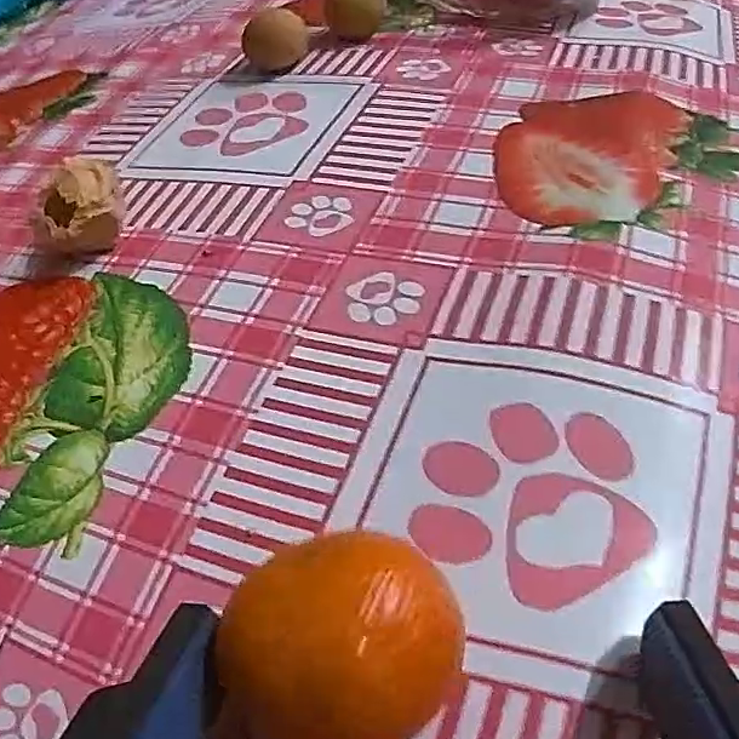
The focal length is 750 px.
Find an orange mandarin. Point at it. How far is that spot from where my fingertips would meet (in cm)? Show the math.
Where the fingertips would meet: at (435, 632), depth ≈ 12.9 cm
Orange mandarin: at (342, 648), depth ≈ 9.7 cm
Forward = object depth - fingertip depth = 9.7 - 12.9 = -3.2 cm
Right of the fingertips ≈ -1.3 cm
Down from the fingertips ≈ -0.7 cm
Total distance = sqrt(forward^2 + right^2 + down^2) = sqrt((-3.2)^2 + (-1.3)^2 + (-0.7)^2) = 3.5 cm
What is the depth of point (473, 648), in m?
0.126
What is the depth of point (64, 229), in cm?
18.5
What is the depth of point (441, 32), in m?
0.275
